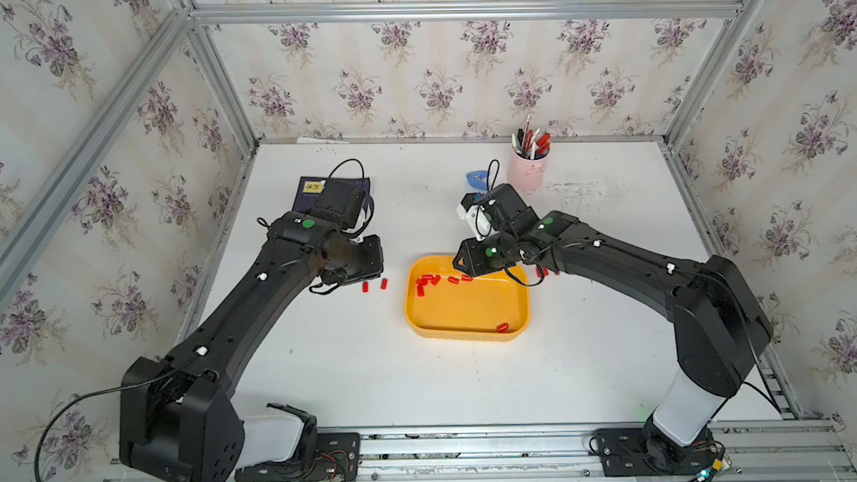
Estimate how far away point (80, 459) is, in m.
0.688
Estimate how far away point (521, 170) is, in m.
1.057
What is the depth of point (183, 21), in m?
0.908
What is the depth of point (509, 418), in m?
0.791
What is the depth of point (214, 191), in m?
1.101
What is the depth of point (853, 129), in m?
0.764
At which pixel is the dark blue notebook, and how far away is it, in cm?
(309, 188), 109.6 cm
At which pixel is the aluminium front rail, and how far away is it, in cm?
(806, 474), 73.3 cm
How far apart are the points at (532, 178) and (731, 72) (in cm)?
52.4
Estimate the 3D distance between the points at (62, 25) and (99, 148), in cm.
18.9
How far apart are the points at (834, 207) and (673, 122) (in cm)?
47.9
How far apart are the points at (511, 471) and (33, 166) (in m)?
0.863
